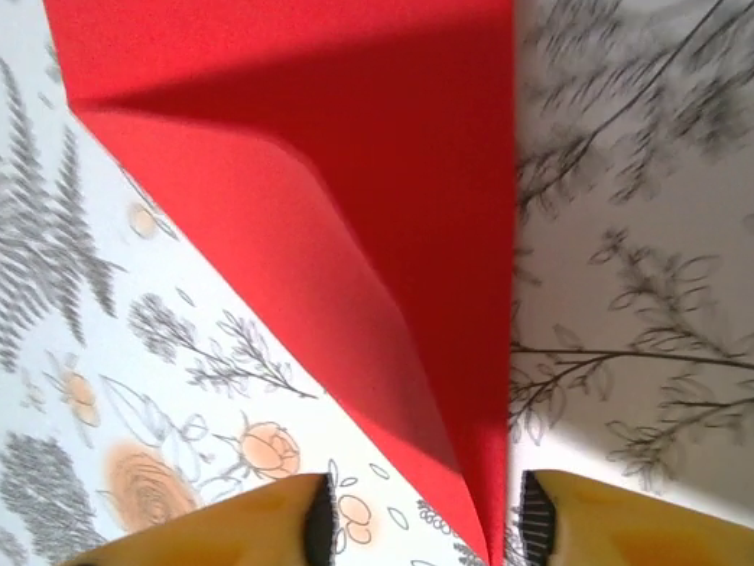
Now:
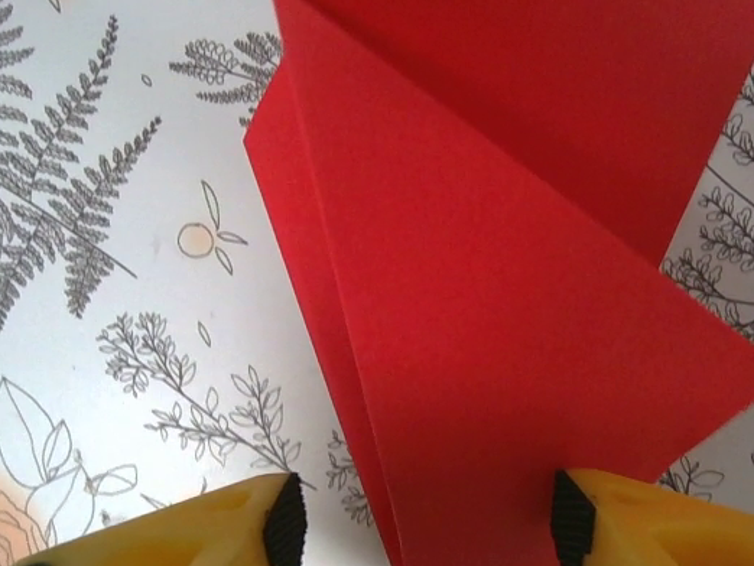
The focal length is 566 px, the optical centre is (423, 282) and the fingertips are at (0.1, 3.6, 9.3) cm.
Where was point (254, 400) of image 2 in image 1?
[241, 338]
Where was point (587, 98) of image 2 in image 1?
out of view
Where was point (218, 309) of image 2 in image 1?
[183, 272]
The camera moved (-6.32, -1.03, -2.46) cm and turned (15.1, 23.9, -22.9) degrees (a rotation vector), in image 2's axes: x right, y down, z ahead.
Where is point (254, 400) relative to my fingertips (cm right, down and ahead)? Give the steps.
Same point in image 1: (241, 338)
Lens distortion: small
With the camera's turn undone = (241, 338) rotated by (-15.1, -23.9, 22.9) degrees = (-144, 371)
Disparity in x = -144 − 254 = -398 px
Pixels from centre = -144 − 423 = -567 px
Depth = (focal length × move right − pixels from centre × move ahead) ÷ disparity = (566 × (-6.32) − (-567) × (-2.46)) ÷ (-398) = (-3577.12 − 1394.82) ÷ (-398) = -4971.94 ÷ (-398) = 12.5 cm
Right of the camera = (x − centre x) × depth ÷ focal length = (254 − 423) × 12.5 ÷ 566 = -3.7 cm
Down from the camera = (y − centre y) × depth ÷ focal length = (400 − 282) × 12.5 ÷ 566 = 2.6 cm
From the fingertips = (right, down, depth) − fingertips = (-3.7, 2.6, 12.5) − (0.1, 3.6, 9.3) = (-3.8, -1.0, 3.2) cm
Between the fingers? no
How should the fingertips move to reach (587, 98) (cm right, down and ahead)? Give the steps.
Same point in image 1: out of view, so can't triangulate
Depth by eye ≈ 11.9 cm
Right of the camera = (x − centre x) × depth ÷ focal length = (587 − 423) × 11.9 ÷ 566 = 3.4 cm
Down from the camera = (y − centre y) × depth ÷ focal length = (98 − 282) × 11.9 ÷ 566 = -3.9 cm
From the fingertips = (right, down, depth) − fingertips = (3.4, -3.9, 11.9) − (0.1, 3.6, 9.3) = (3.3, -7.5, 2.6) cm
Between the fingers? no
